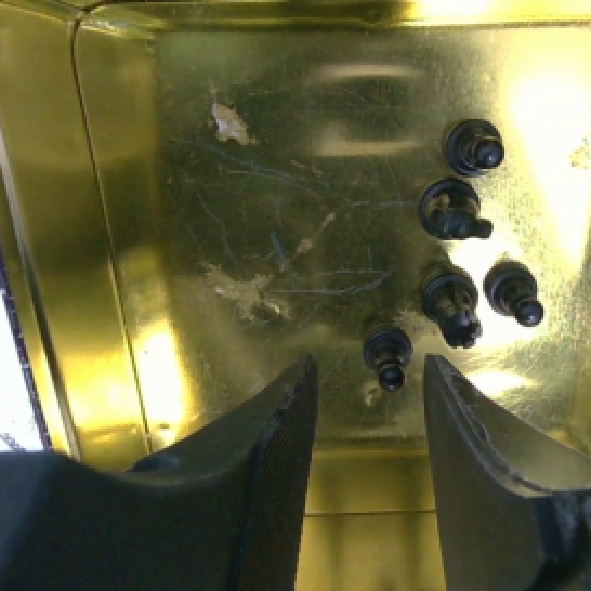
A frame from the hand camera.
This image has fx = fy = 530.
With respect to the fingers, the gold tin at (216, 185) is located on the left.
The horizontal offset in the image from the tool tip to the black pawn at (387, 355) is 0.5 cm right.
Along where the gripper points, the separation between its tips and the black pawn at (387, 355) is 1.2 cm.
